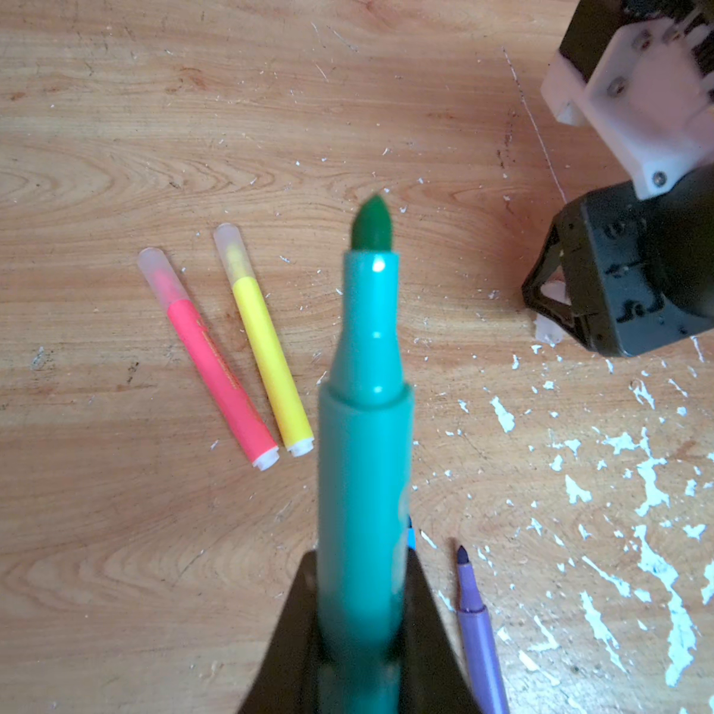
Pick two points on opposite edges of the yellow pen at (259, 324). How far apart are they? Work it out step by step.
True size ≈ 13.7 cm
Edges: (225, 223), (303, 454)
Apparent size = √((303 − 225)² + (454 − 223)²) = 244 px
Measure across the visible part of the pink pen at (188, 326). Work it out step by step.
True size ≈ 13.6 cm
Edges: (143, 250), (270, 465)
Apparent size = √((270 − 143)² + (465 − 250)²) = 250 px
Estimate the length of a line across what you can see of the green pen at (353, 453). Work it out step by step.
True size ≈ 1.4 cm
Edges: (319, 453), (410, 454)
Apparent size = √((410 − 319)² + (454 − 453)²) = 91 px
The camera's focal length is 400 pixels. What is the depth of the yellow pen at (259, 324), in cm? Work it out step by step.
Depth = focal length × true size ÷ apparent size = 400 × 13.7 ÷ 244 = 22.5 cm
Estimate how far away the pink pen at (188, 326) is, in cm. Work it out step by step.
Depth = focal length × true size ÷ apparent size = 400 × 13.6 ÷ 250 = 21.8 cm
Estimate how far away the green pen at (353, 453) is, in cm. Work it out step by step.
Depth = focal length × true size ÷ apparent size = 400 × 1.4 ÷ 91 = 6.2 cm
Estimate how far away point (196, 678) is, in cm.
18.4
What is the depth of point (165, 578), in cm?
19.4
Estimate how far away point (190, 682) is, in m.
0.183
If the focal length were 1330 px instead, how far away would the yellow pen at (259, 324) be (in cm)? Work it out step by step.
Depth = focal length × true size ÷ apparent size = 1330 × 13.7 ÷ 244 = 74.7 cm
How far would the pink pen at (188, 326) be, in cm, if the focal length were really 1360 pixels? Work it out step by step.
Depth = focal length × true size ÷ apparent size = 1360 × 13.6 ÷ 250 = 74.0 cm
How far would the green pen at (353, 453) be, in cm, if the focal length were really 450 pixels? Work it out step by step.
Depth = focal length × true size ÷ apparent size = 450 × 1.4 ÷ 91 = 6.9 cm
